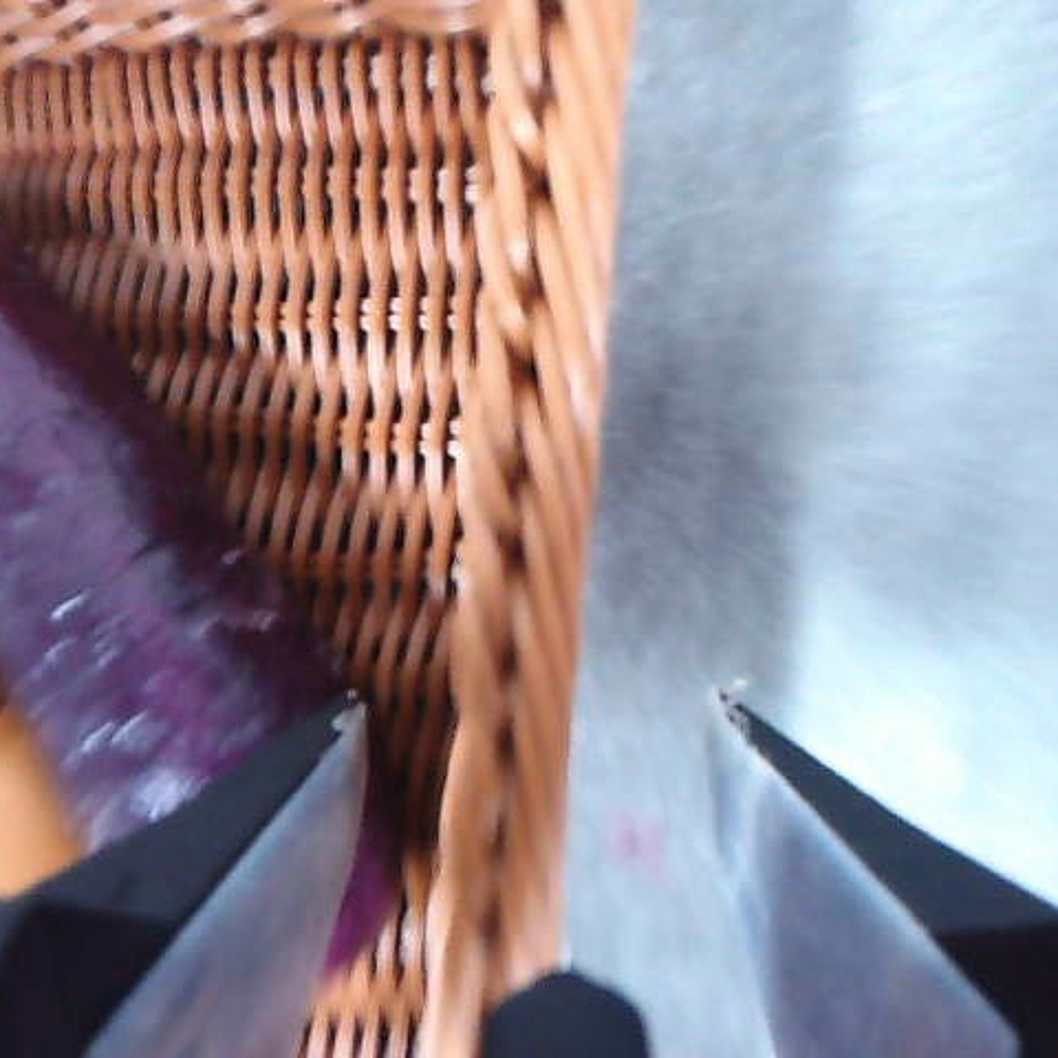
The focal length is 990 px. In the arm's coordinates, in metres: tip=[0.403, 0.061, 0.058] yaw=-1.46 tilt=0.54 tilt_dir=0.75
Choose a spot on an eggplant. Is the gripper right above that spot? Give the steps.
Eggplant: at (73, 574)
Spot straight below the gripper: (552, 717)
Error right in the image ≈ -0.074 m
Error up in the image ≈ 0.018 m
Image right, in the arm's axes = (cos(yaw), sin(yaw)) = (cos(-1.46), sin(-1.46)) = (0.111, -0.994)
Image up, in the arm's axes = (-sin(yaw), cos(yaw)) = (0.994, 0.111)
Move = error right × image right + error up × image up = -0.074 × (0.111, -0.994) + 0.018 × (0.994, 0.111) = (0.010, 0.076) m
New position = tip + move = (0.403, 0.061) + (0.010, 0.076) = (0.413, 0.137) m
Distance to move = √(0.010² + 0.076²) = 0.077 m
Lined up (within 0.02 m)? 0.077 ≥ 0.02, so no
